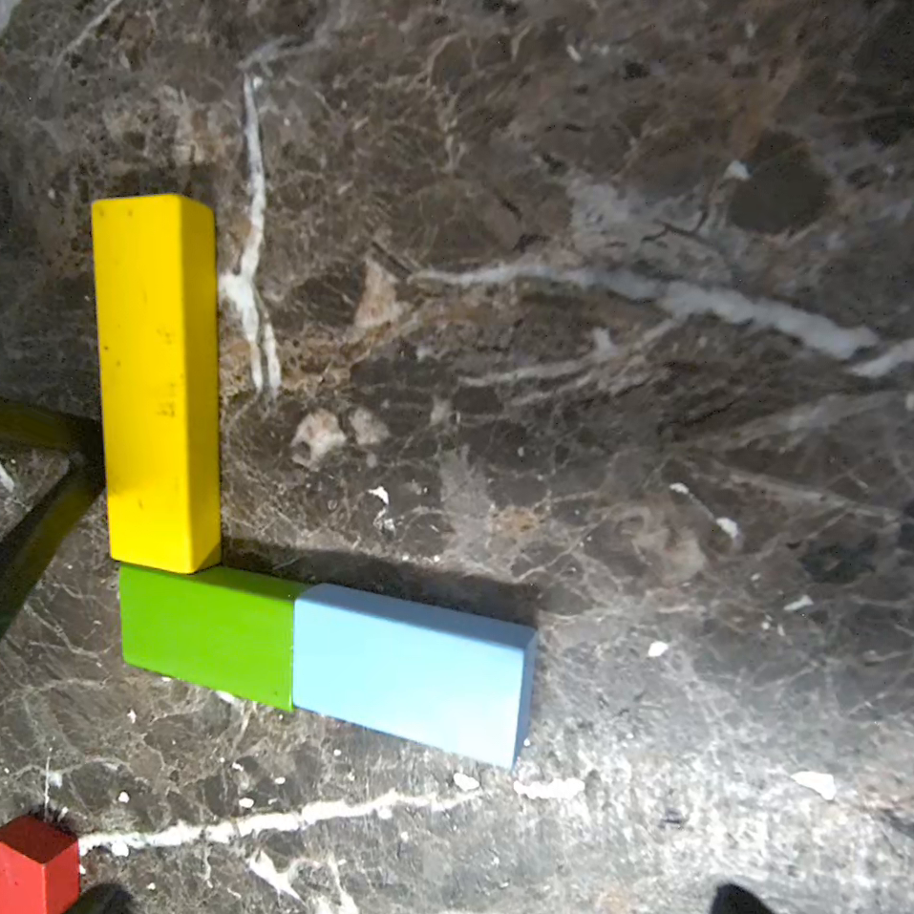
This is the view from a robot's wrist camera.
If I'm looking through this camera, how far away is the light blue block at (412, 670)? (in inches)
Somewhere near 6.0 in.

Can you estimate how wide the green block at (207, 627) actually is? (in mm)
32 mm, roughly.

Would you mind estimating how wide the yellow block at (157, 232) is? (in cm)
Approximately 3.2 cm.

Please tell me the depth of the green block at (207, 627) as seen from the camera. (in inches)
Looks like 6.9 in.

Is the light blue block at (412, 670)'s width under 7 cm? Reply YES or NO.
YES.

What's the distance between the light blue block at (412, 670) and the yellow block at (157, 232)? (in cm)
Around 12.0 cm.

